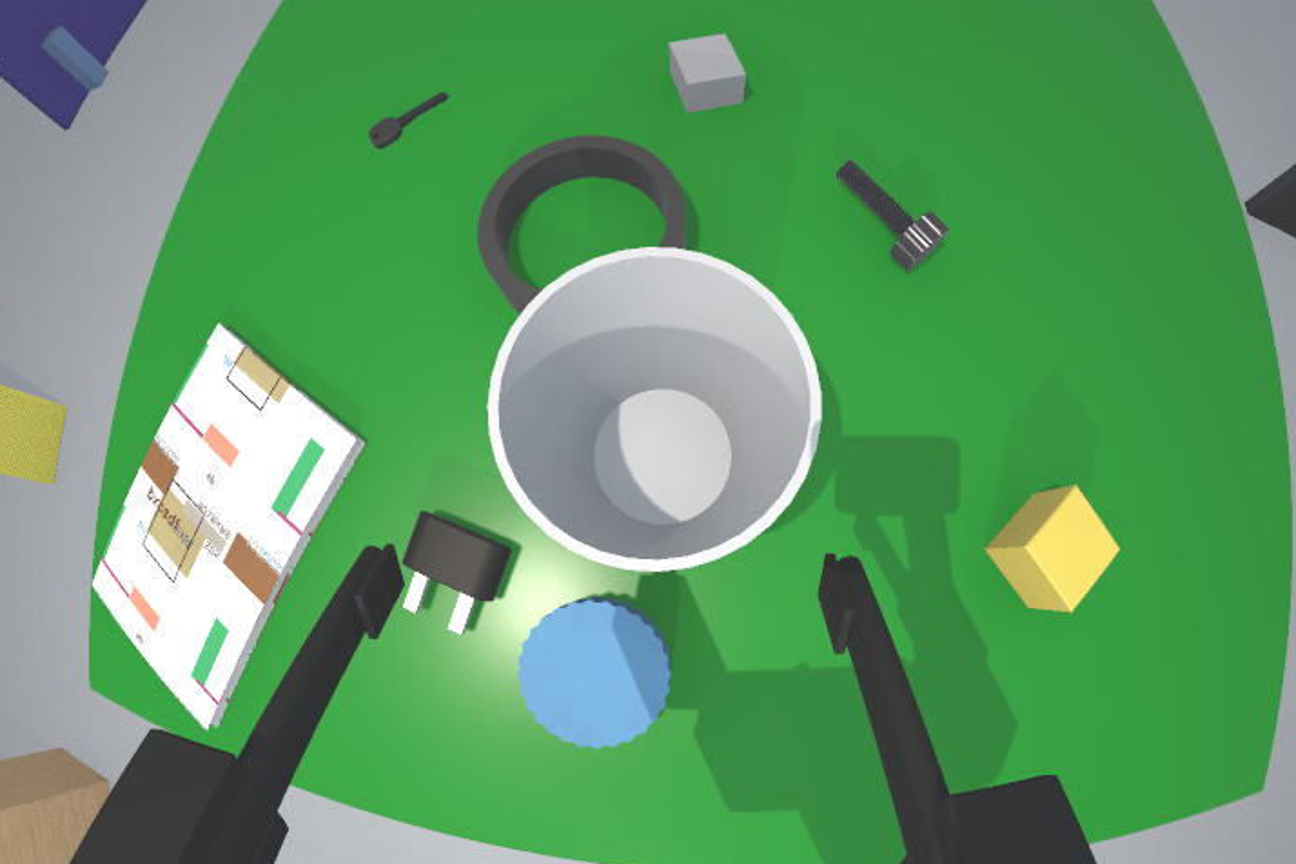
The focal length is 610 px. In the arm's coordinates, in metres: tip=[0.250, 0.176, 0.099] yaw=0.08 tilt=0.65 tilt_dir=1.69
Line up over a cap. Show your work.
Cap: at (596, 672)
Spot straight below the gripper: (628, 568)
Offset right in the image: about -0.017 m
Offset up in the image: about -0.042 m
Image right, in the arm's axes = (cos(yaw), sin(yaw)) = (cos(0.08), sin(0.08)) = (0.997, 0.080)
Image up, in the arm's axes = (-sin(yaw), cos(yaw)) = (-0.080, 0.997)
Move = offset right * image right + offset up * image up = -0.017 * (0.997, 0.080) + (-0.042) * (-0.080, 0.997) = (-0.014, -0.043) m
New position = tip + move = (0.250, 0.176) + (-0.014, -0.043) = (0.236, 0.133) m
Length of the move = sqrt((-0.014)^2 + (-0.043)^2) = 0.045 m
Lined up before moving (within 0.02 m)? 0.045 >= 0.02, so no
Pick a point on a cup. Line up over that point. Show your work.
Cup: at (654, 409)
Spot straight below the gripper: (628, 568)
Offset right in the image: about 0.002 m
Offset up in the image: about 0.063 m
Image right, in the arm's axes = (cos(yaw), sin(yaw)) = (cos(0.08), sin(0.08)) = (0.997, 0.080)
Image up, in the arm's axes = (-sin(yaw), cos(yaw)) = (-0.080, 0.997)
Move = offset right * image right + offset up * image up = 0.002 * (0.997, 0.080) + 0.063 * (-0.080, 0.997) = (-0.003, 0.063) m
New position = tip + move = (0.250, 0.176) + (-0.003, 0.063) = (0.247, 0.239) m
Length of the move = sqrt((-0.003)^2 + 0.063^2) = 0.063 m
Lined up before moving (within 0.02 m)? 0.063 >= 0.02, so no
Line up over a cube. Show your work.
Cube: at (1053, 549)
Spot straight below the gripper: (628, 568)
Offset right in the image: about 0.162 m
Offset up in the image: about 0.001 m
Image right, in the arm's axes = (cos(yaw), sin(yaw)) = (cos(0.08), sin(0.08)) = (0.997, 0.080)
Image up, in the arm's axes = (-sin(yaw), cos(yaw)) = (-0.080, 0.997)
Move = offset right * image right + offset up * image up = 0.162 * (0.997, 0.080) + 0.001 * (-0.080, 0.997) = (0.161, 0.014) m
New position = tip + move = (0.250, 0.176) + (0.161, 0.014) = (0.411, 0.190) m
Length of the move = sqrt(0.161^2 + 0.014^2) = 0.162 m
Lined up before moving (within 0.02 m)? 0.162 >= 0.02, so no
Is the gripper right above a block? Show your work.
Block: at (706, 73)
Spot straight below the gripper: (628, 568)
Offset right in the image: about 0.026 m
Offset up in the image: about 0.233 m
Image right, in the arm's axes = (cos(yaw), sin(yaw)) = (cos(0.08), sin(0.08)) = (0.997, 0.080)
Image up, in the arm's axes = (-sin(yaw), cos(yaw)) = (-0.080, 0.997)
Move = offset right * image right + offset up * image up = 0.026 * (0.997, 0.080) + 0.233 * (-0.080, 0.997) = (0.007, 0.234) m
New position = tip + move = (0.250, 0.176) + (0.007, 0.234) = (0.257, 0.410) m
Length of the move = sqrt(0.007^2 + 0.234^2) = 0.234 m
Lined up (within 0.02 m)? 0.234 >= 0.02, so no
